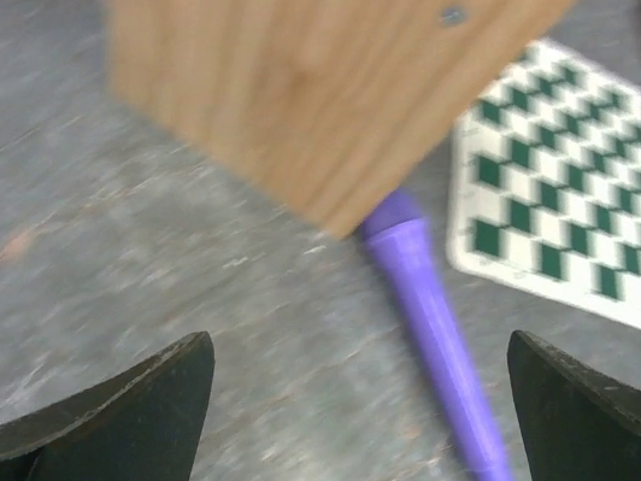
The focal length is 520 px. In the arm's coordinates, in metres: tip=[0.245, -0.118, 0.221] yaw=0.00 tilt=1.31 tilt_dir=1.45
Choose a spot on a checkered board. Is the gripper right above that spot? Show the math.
Checkered board: pixel (574, 223)
Going straight down, the gripper lands at: (229, 431)
Gap right in the image: about 0.323 m
Gap up in the image: about 0.219 m
Image right, in the arm's axes = (cos(yaw), sin(yaw)) = (cos(0.00), sin(0.00)) = (1.000, 0.000)
Image up, in the arm's axes = (-sin(yaw), cos(yaw)) = (0.000, 1.000)
Move = gap right * image right + gap up * image up = 0.323 * (1.000, 0.000) + 0.219 * (0.000, 1.000) = (0.323, 0.219) m
Goal = tip + move = (0.245, -0.118) + (0.323, 0.219) = (0.568, 0.101) m
Length of the move = sqrt(0.323^2 + 0.219^2) = 0.390 m
Lined up (within 0.02 m)? 0.390 >= 0.02, so no
